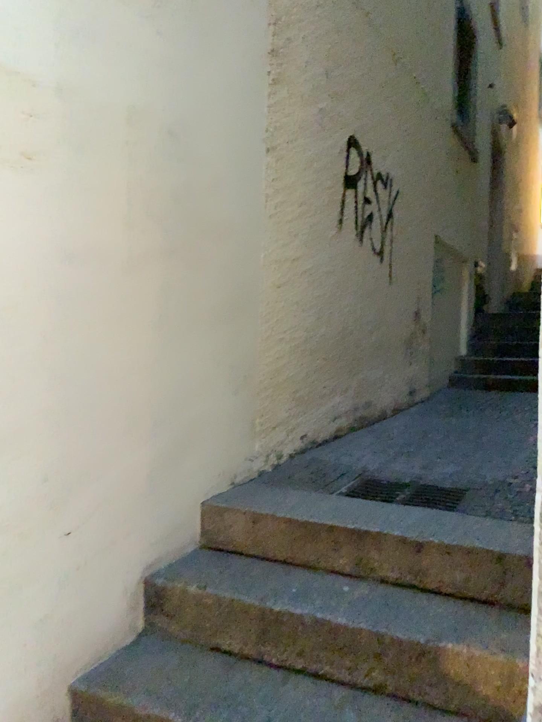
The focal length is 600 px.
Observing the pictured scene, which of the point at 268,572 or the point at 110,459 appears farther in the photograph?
the point at 268,572

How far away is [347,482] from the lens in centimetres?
276

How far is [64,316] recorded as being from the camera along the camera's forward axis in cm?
173

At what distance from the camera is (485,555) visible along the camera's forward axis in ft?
6.06

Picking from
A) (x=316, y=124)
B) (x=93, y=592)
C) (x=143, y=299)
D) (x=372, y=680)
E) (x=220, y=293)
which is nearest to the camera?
(x=372, y=680)

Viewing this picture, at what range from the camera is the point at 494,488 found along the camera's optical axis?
2.61 m

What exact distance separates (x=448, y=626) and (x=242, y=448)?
1199 millimetres

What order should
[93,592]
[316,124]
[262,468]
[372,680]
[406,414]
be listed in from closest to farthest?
[372,680] < [93,592] < [262,468] < [316,124] < [406,414]

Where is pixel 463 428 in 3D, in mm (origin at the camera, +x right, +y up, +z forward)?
(1302, -510, 4051)

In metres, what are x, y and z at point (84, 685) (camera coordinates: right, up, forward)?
(-0.54, -0.97, 1.75)

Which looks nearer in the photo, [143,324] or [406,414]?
[143,324]

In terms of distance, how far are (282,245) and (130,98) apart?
3.80ft

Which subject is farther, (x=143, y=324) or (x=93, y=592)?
(x=143, y=324)

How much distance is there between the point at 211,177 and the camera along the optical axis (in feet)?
7.80

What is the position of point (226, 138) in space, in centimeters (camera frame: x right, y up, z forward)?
(-18, 88, 246)

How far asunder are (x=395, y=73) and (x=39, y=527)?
3998mm

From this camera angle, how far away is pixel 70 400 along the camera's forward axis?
1756 mm

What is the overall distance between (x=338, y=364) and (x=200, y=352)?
1.42 m

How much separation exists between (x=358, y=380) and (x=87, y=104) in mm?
2594

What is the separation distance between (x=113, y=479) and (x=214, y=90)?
154 cm

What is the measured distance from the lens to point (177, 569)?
213 centimetres

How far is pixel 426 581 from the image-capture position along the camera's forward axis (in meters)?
1.90

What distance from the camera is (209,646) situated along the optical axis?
1888 mm
